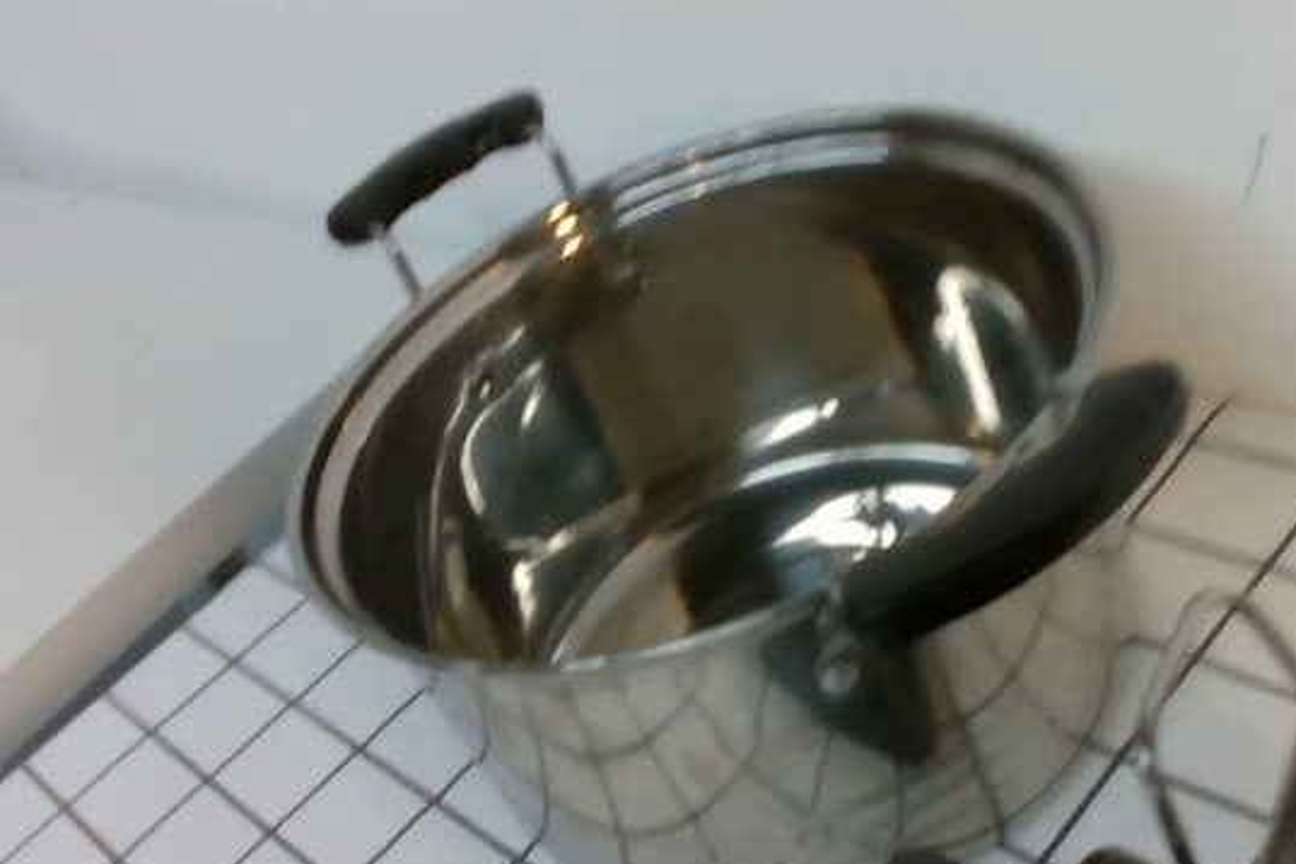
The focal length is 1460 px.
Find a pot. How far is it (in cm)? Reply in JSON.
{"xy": [727, 486], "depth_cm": 54.4}
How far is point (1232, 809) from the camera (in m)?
0.405
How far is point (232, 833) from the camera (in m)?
0.525
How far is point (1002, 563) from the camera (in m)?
0.283
